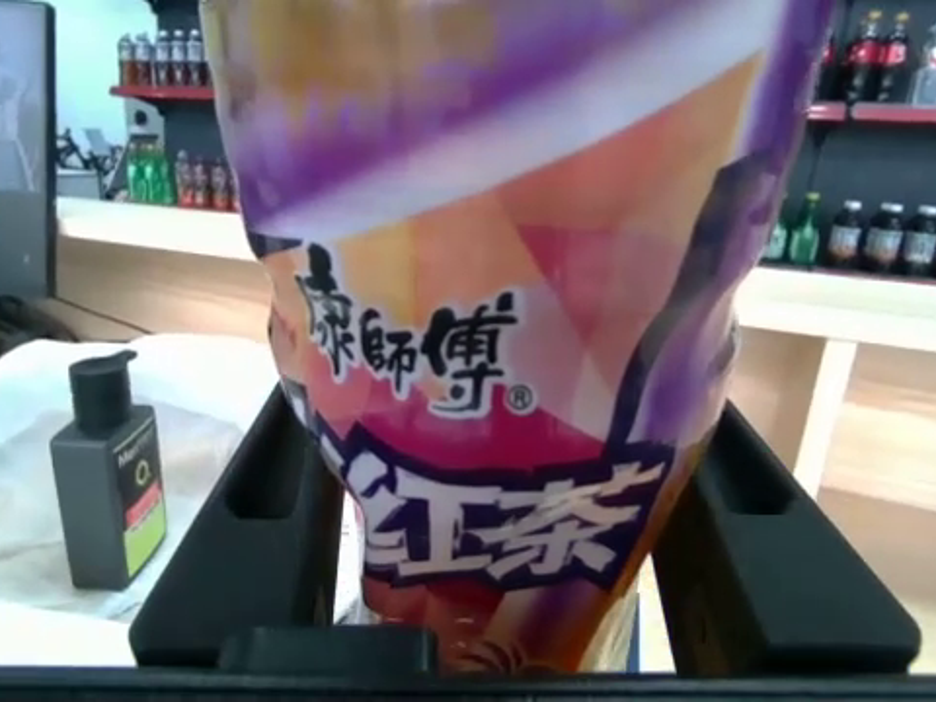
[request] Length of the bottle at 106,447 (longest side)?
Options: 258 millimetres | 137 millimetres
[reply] 137 millimetres
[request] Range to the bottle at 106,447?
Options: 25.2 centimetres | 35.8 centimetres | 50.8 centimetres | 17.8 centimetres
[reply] 35.8 centimetres
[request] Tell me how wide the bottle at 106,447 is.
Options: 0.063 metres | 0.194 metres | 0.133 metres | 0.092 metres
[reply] 0.063 metres
